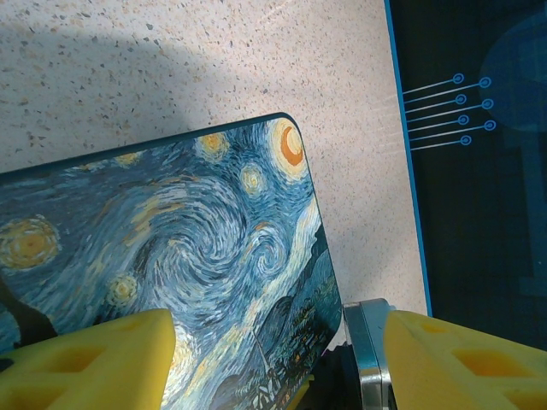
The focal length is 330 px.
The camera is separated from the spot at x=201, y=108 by 0.23 meters.
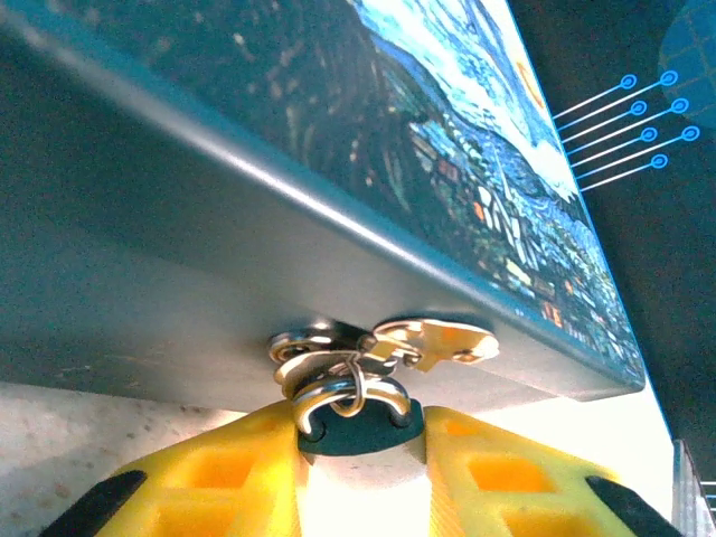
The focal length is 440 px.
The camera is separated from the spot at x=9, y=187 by 0.04 meters.
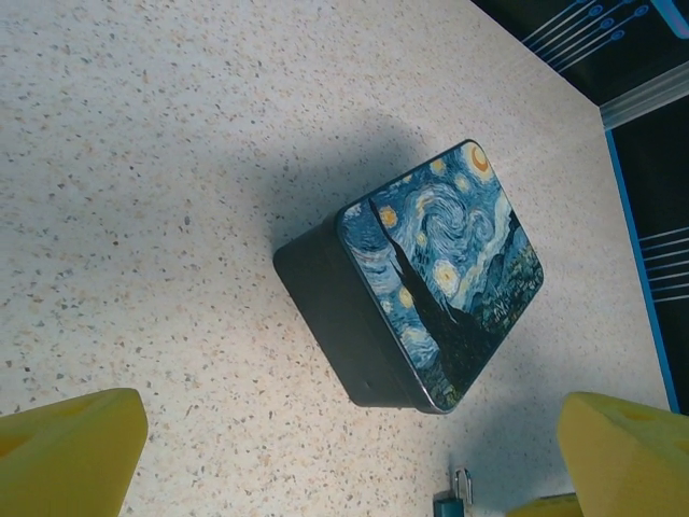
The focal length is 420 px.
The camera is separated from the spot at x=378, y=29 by 0.42 meters.
